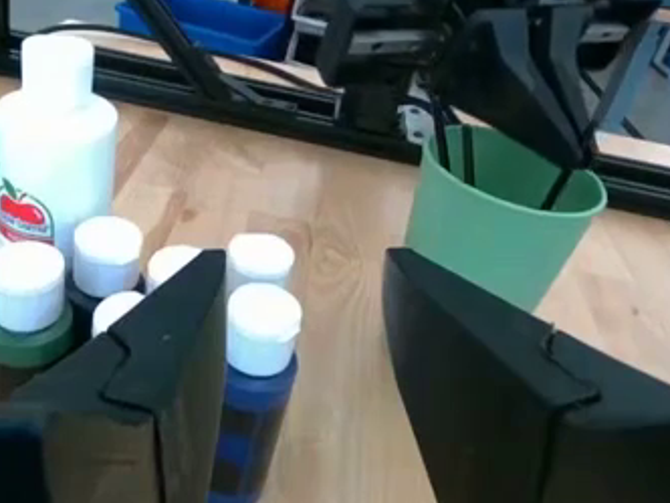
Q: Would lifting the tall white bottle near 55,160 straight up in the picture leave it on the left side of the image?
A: Yes
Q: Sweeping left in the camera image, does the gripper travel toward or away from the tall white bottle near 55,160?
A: Toward
